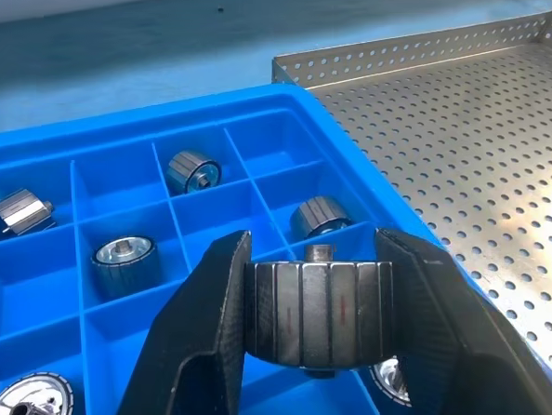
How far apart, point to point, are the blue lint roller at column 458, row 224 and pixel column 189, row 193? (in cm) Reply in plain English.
I can't find the blue lint roller in this picture.
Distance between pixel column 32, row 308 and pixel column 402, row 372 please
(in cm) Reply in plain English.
My estimate is 19.8 cm.
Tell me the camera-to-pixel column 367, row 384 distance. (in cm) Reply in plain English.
Somewhere near 16.3 cm.
